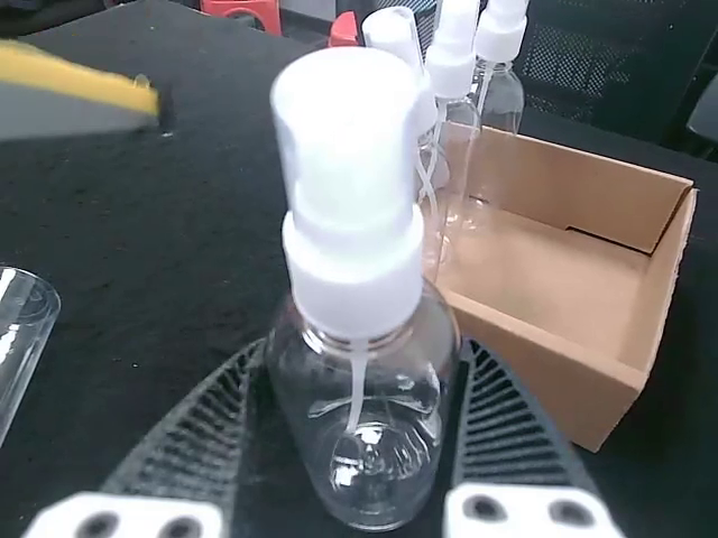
range to the spot at pixel (x=470, y=240): 29.7cm
distance from the spot at pixel (x=22, y=470) to the spot at pixel (x=472, y=242): 24.3cm
farther object (the spot at pixel (x=35, y=83) | the spot at pixel (x=475, y=244)): The spot at pixel (x=475, y=244)
depth to the spot at pixel (x=310, y=223): 8.2cm
lens-to-spot at pixel (x=72, y=513) distance: 7.3cm
the spot at pixel (x=22, y=470) observed depth: 20.8cm
